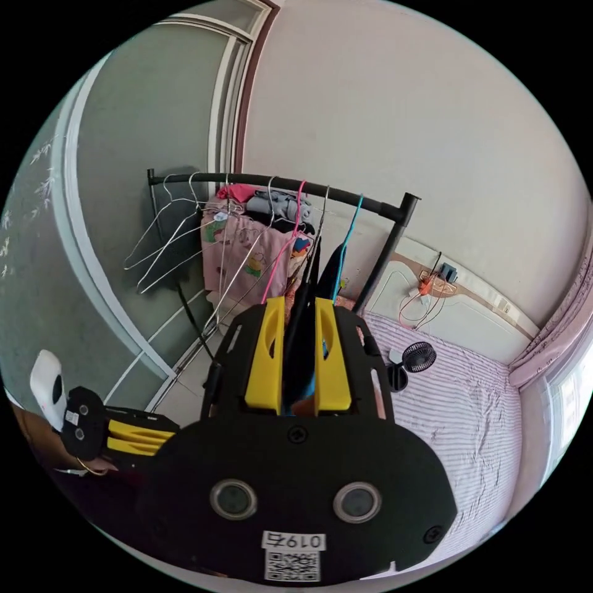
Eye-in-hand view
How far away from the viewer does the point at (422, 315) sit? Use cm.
116.2
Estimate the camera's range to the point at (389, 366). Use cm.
102.0
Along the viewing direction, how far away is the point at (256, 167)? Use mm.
1078
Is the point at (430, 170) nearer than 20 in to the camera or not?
no
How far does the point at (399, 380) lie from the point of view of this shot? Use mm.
974
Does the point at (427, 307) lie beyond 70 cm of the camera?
yes
